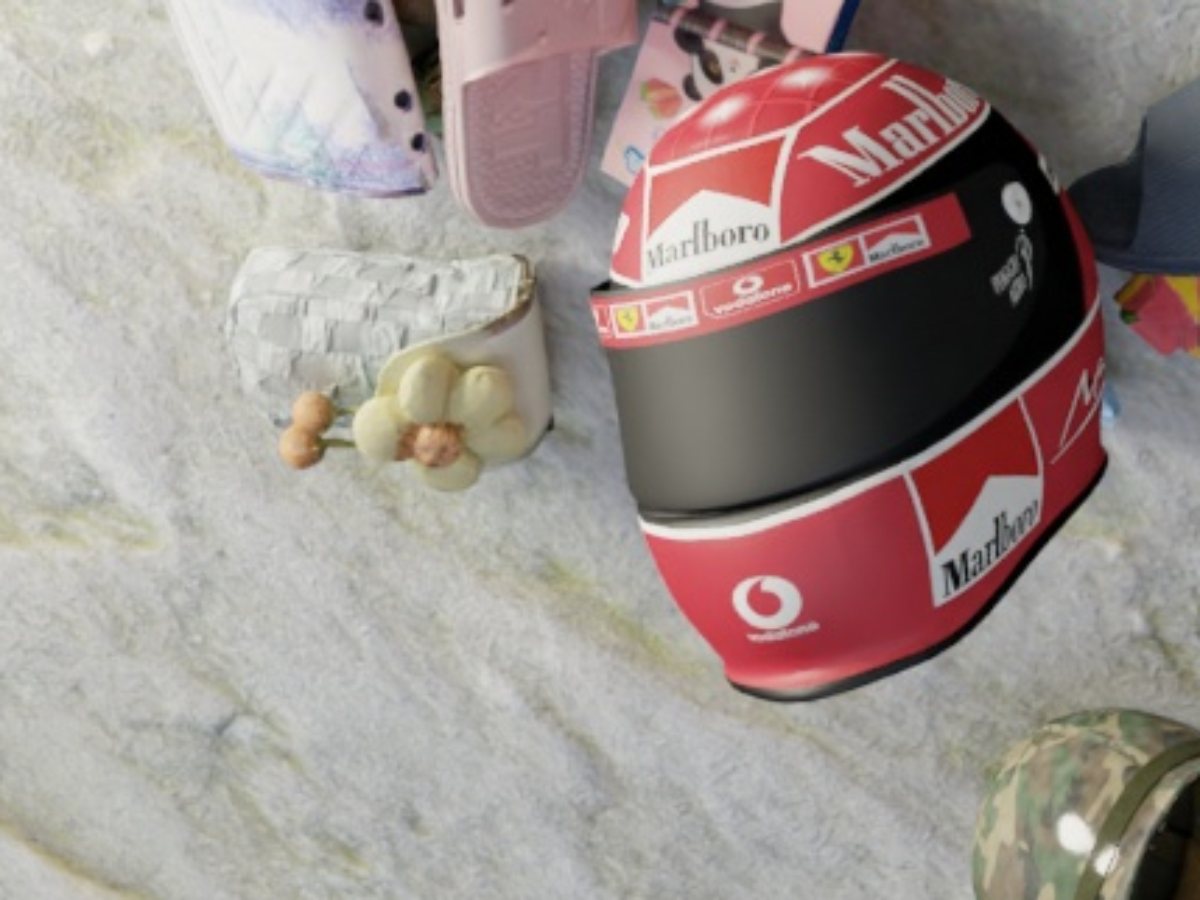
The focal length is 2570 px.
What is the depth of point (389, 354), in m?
1.302
